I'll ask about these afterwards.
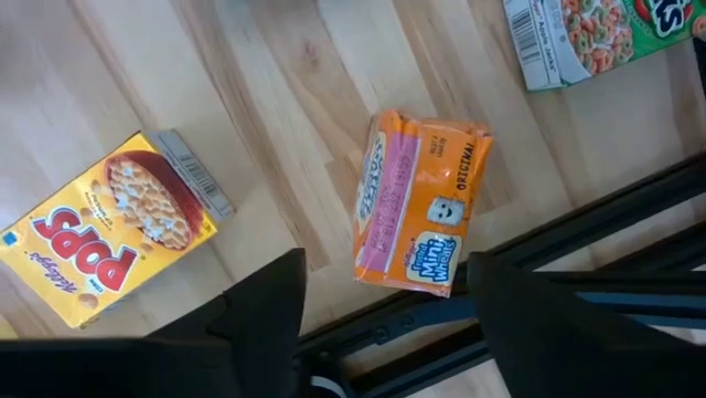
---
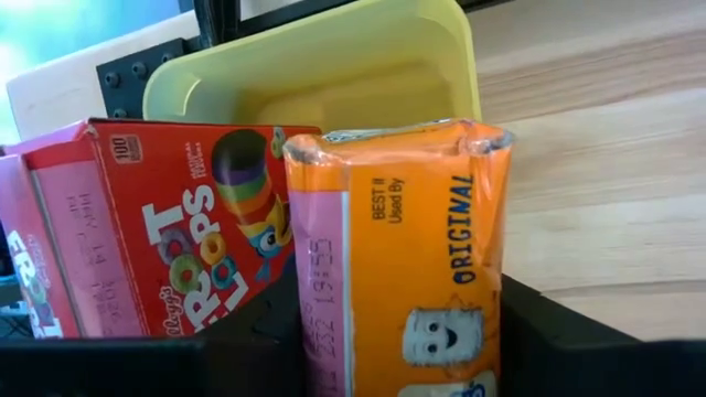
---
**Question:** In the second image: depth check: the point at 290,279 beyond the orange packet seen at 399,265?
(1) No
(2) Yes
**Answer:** (2) Yes

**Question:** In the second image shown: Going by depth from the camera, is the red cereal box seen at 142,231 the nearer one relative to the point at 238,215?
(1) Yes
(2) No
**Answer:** (1) Yes

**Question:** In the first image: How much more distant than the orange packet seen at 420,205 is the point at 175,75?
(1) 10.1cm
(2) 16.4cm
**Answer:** (1) 10.1cm

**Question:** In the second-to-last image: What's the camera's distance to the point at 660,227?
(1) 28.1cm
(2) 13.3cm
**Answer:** (1) 28.1cm

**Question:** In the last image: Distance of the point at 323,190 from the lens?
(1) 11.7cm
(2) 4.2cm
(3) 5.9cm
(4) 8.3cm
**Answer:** (3) 5.9cm

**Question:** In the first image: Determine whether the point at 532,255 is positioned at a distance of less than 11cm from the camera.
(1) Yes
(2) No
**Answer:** (2) No

